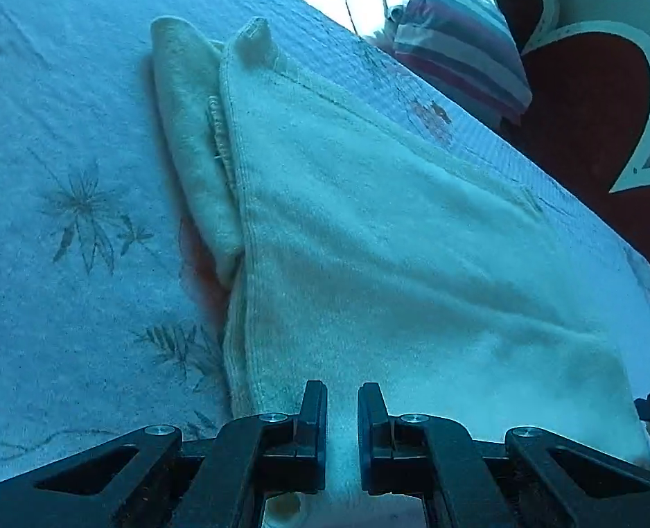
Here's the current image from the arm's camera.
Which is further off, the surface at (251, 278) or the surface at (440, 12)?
surface at (440, 12)

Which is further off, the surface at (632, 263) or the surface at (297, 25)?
surface at (632, 263)

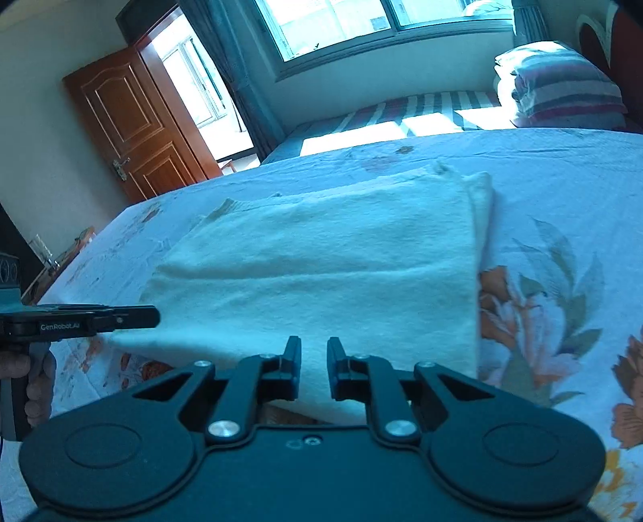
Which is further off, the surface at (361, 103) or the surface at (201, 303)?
surface at (361, 103)

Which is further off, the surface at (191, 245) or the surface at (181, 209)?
surface at (181, 209)

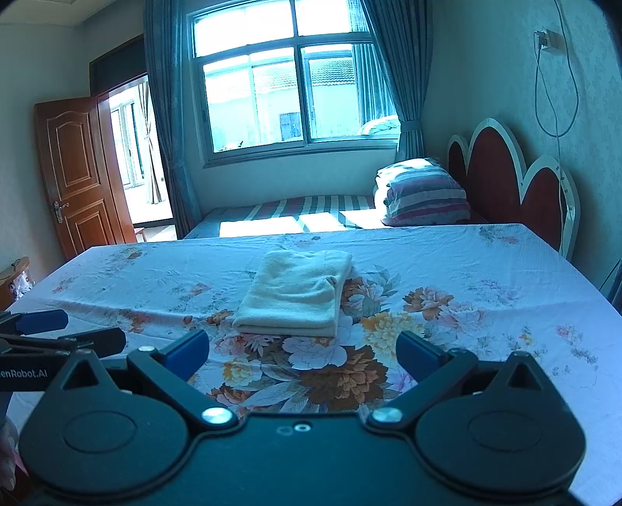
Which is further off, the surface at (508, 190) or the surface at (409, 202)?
surface at (409, 202)

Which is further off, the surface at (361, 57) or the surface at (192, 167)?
surface at (192, 167)

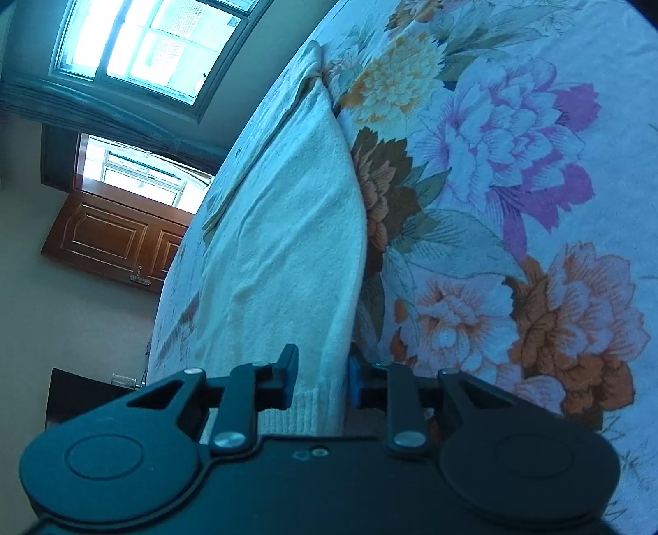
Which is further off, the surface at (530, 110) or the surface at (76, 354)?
surface at (76, 354)

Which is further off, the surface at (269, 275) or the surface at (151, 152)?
surface at (151, 152)

